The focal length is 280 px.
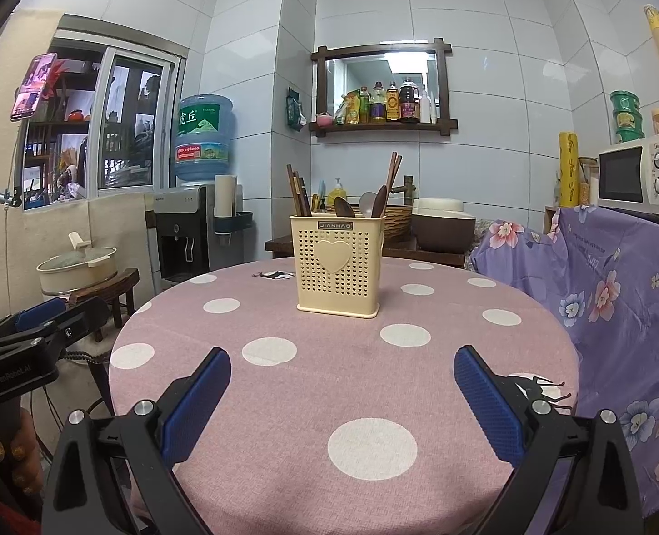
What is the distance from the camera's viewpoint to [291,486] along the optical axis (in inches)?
5.92

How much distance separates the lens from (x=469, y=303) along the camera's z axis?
46.9 cm

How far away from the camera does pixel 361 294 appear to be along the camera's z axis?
16.70 inches

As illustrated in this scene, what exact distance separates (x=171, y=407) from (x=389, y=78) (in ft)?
5.306

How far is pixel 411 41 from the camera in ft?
3.641

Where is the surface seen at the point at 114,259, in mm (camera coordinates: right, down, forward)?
(-636, -26, 644)

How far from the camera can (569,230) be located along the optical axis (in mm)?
819

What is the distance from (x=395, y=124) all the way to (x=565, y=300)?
1.078 metres

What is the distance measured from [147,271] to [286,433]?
1.204 metres

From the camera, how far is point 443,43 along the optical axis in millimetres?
1022

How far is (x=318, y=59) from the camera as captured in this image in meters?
1.282

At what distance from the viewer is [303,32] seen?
115.8 cm

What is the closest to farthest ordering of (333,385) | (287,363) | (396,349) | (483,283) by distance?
1. (333,385)
2. (287,363)
3. (396,349)
4. (483,283)

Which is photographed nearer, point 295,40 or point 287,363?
point 287,363

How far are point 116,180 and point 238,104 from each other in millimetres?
675

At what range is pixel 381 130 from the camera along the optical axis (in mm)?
1314

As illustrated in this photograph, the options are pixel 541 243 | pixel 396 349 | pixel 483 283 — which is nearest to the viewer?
pixel 396 349

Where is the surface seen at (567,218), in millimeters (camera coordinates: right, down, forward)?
(994, -209, 843)

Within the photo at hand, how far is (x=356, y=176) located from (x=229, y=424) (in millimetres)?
1379

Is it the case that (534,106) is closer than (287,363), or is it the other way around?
(287,363)

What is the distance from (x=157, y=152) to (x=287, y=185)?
684mm

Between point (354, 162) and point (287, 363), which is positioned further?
point (354, 162)

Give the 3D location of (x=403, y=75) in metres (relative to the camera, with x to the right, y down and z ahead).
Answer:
(0.384, -1.032, 1.198)
